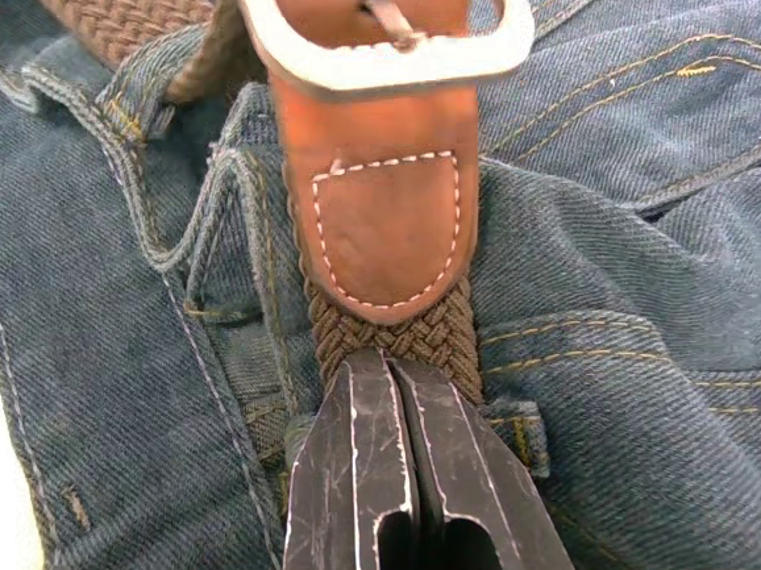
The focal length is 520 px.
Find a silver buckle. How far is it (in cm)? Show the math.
Position in the image: (387, 69)
Edges: (256, 48), (529, 48)
Size in pixels = 529 − 256 = 273 px
True size ≈ 4.2 cm
Distance from the camera = focal length × true size / size in pixels = 520 × 4.2 / 273 = 8.0 cm
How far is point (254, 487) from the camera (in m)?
0.097
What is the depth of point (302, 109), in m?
0.084
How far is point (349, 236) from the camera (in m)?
0.092
